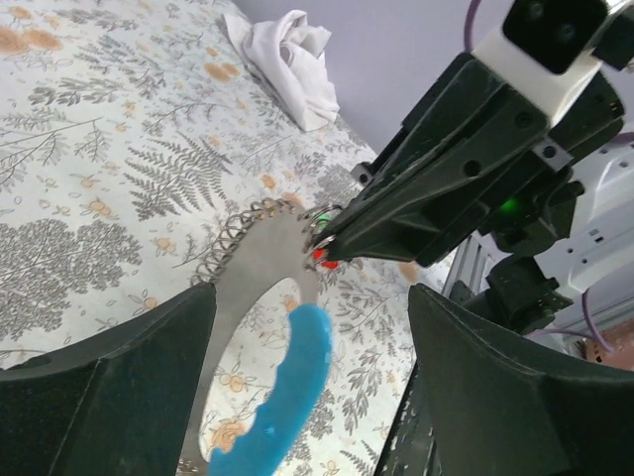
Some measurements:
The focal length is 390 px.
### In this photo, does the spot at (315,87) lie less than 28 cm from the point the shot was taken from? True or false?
False

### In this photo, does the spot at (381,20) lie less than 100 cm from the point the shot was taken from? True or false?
True

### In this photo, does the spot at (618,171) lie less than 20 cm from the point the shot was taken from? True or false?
False

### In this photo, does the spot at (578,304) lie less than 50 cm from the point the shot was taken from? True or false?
False

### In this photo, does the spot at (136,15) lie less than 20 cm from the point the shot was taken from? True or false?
False

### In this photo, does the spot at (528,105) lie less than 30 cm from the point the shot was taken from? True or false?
True

